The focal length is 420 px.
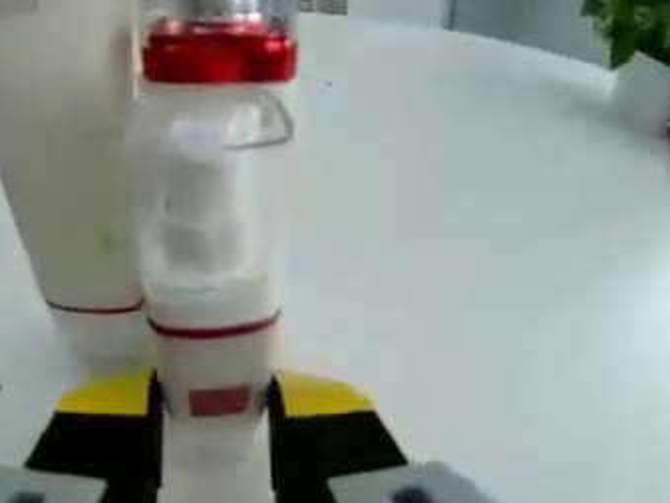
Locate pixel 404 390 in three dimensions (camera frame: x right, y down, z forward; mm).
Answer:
(32, 58, 169)

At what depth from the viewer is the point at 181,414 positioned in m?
0.096

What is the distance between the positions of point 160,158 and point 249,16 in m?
0.044

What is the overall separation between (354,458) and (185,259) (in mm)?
51

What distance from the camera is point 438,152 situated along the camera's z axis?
0.352m

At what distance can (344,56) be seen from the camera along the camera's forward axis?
0.573m

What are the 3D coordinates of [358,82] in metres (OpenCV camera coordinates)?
(0.036, -0.200, 0.477)

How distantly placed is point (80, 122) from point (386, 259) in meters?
0.176

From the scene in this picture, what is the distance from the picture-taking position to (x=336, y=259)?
0.743ft

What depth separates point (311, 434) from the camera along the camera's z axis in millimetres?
84

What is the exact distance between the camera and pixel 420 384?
173 mm

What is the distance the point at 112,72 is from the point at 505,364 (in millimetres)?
199

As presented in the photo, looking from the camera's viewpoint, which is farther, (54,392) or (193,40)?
(54,392)

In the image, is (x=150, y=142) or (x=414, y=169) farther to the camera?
(x=414, y=169)

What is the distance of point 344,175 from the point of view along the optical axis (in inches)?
11.68

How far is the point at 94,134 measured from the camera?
93 mm

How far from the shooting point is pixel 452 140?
14.88 inches

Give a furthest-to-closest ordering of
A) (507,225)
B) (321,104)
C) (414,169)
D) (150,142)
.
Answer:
1. (321,104)
2. (414,169)
3. (507,225)
4. (150,142)

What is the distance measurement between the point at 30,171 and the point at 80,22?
0.046 m

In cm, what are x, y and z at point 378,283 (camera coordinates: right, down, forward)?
(2.3, 1.7, 21.7)

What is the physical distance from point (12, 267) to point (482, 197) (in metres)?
0.312

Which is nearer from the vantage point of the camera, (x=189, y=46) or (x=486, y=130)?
(x=189, y=46)

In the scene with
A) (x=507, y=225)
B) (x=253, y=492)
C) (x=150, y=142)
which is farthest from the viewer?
(x=507, y=225)
